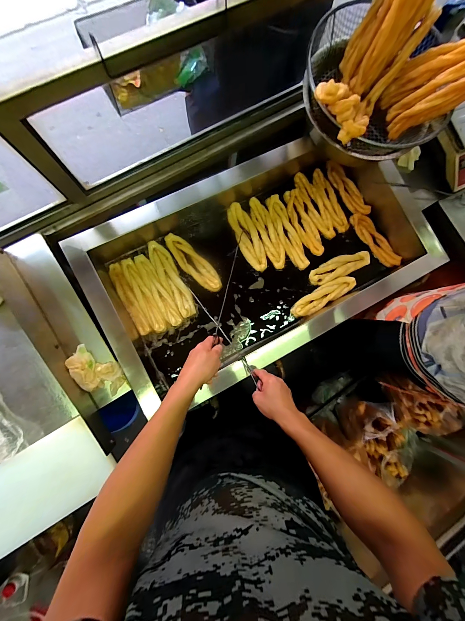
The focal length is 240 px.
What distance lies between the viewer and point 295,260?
82.8 centimetres

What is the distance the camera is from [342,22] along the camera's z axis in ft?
2.04

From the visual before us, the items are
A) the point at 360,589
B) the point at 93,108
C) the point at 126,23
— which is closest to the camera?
the point at 360,589

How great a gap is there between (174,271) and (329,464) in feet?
2.13

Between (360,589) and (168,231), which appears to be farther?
(168,231)

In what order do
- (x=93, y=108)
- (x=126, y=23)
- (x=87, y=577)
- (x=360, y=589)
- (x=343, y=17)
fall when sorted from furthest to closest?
1. (x=93, y=108)
2. (x=343, y=17)
3. (x=126, y=23)
4. (x=87, y=577)
5. (x=360, y=589)

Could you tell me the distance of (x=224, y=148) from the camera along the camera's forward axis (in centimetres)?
83.9

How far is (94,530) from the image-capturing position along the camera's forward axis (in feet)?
0.97

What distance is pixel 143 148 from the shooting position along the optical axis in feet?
6.51

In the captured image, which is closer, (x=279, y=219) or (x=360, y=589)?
(x=360, y=589)

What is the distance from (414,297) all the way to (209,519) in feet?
2.33

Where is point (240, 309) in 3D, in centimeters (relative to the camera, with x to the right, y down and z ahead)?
(2.7, -0.4, 81.0)

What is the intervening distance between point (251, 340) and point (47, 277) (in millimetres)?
676

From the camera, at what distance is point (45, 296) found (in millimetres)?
764

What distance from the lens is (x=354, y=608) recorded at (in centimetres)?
21.2

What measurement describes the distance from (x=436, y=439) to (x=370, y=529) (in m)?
1.09

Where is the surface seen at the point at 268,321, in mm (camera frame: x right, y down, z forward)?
(122, 38, 818)

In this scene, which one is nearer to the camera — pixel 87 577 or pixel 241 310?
pixel 87 577

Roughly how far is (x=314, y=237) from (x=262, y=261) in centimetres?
20.4

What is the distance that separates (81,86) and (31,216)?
39.4cm

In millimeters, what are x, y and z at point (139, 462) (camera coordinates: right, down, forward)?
(-133, 216, 347)

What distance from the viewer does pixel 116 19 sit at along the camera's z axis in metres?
0.51

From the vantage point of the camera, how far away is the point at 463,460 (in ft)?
3.17
